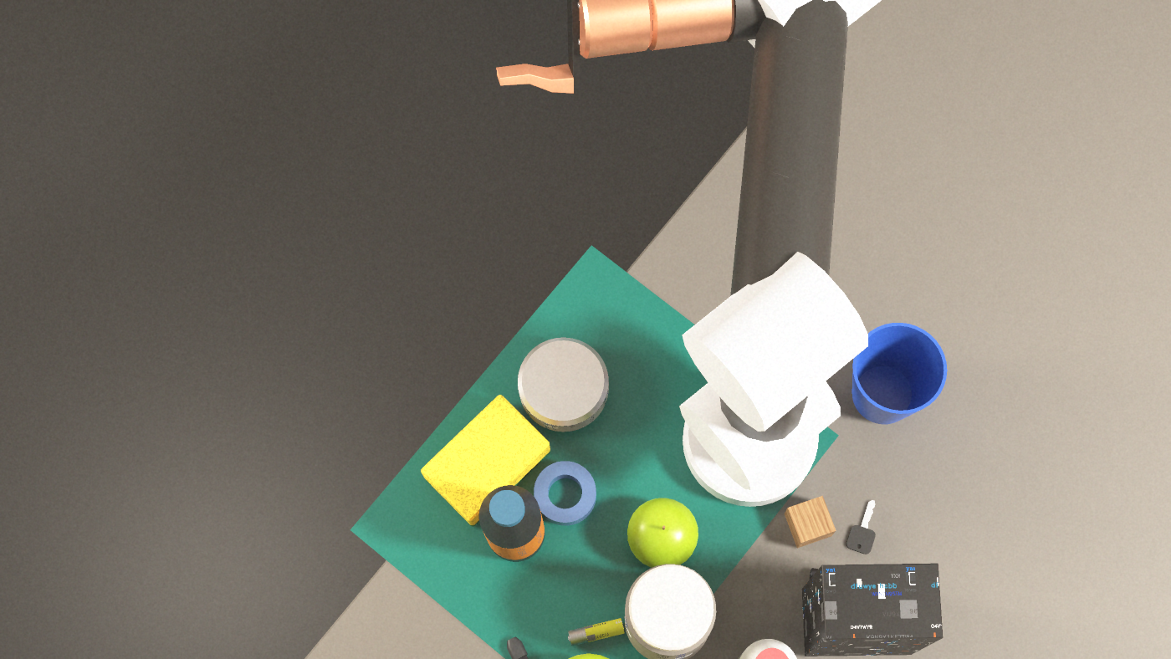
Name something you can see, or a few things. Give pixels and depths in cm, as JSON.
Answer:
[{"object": "bottle", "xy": [512, 523], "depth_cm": 152.0}, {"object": "sponge", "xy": [485, 457], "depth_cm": 164.5}]

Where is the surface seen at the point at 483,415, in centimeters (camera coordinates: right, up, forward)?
(-9.5, -7.9, 165.6)

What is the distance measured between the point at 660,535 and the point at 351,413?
1.035 metres

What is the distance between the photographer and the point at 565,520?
5.404ft

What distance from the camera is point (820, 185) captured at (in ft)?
4.474

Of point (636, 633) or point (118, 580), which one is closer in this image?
point (636, 633)

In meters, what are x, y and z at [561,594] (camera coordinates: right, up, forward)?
(-0.022, -0.244, 1.649)

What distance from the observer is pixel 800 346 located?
4.271ft

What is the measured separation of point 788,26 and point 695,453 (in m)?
0.428

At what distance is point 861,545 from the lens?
165.3 cm

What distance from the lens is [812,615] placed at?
1562mm

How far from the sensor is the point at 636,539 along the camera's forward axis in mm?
1611

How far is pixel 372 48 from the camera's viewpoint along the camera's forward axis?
2.700 meters

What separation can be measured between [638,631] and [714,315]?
339mm

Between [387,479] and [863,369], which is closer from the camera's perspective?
[863,369]

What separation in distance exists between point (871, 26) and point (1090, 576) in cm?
57.9

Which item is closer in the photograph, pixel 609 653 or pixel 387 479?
pixel 609 653

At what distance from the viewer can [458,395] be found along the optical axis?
2.558 meters
